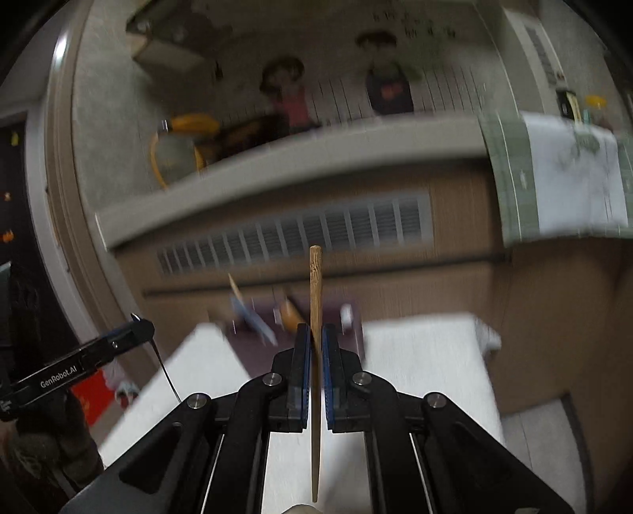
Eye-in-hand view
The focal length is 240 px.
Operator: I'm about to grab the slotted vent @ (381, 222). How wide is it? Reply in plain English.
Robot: Around 2.9 inches, I'd say.
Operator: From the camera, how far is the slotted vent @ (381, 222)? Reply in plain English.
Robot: The camera is 13.9 inches from the slotted vent @ (381, 222).
